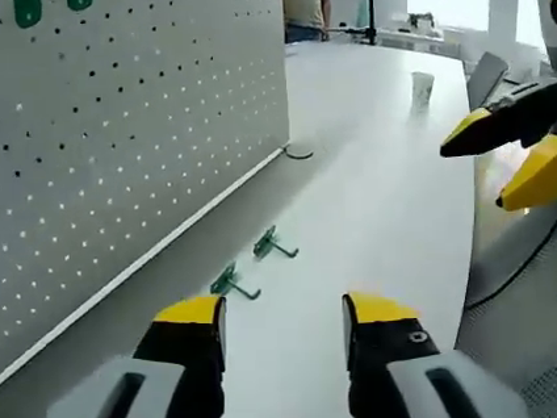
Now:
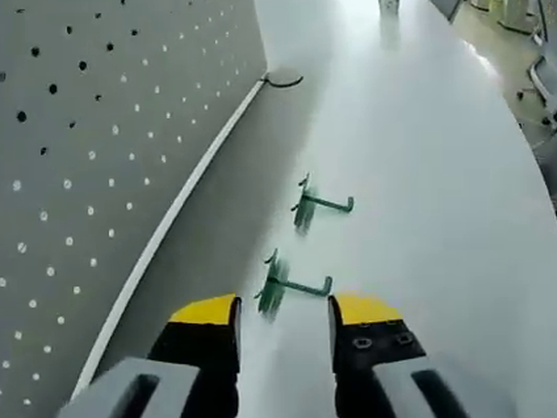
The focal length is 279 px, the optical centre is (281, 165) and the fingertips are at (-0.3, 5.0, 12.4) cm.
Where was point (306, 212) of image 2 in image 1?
[265, 249]
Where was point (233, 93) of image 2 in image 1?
[252, 155]
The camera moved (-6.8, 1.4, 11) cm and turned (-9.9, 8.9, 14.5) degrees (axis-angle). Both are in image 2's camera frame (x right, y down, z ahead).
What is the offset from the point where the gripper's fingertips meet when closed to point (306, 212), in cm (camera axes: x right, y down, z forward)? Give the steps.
In image 1: (265, 249)
Lens distortion: small
With the camera's turn undone = (265, 249) rotated by (9.9, -8.9, -14.5) degrees = (238, 207)
Parallax in x = 238 - 306 = -68 px
Pixels from centre = 238 - 281 = -43 px
Depth = (focal length * move right - pixels from centre * move ahead) / parallax = (279 * (-6.8) - (-43) * 11) / (-68) = (-1897.2 - (-473)) / (-68) = -1424.2 / (-68) = 20.9 cm
Right of the camera = (x - centre x) * depth / focal length = (306 - 281) * 20.9 / 279 = 1.9 cm
Down from the camera = (y - centre y) * depth / focal length = (212 - 165) * 20.9 / 279 = 3.5 cm
From the fingertips = (right, down, depth) - fingertips = (1.9, 3.5, 20.9) - (-0.3, 5.0, 12.4) = (2.2, -1.5, 8.5) cm
Between the fingers? no
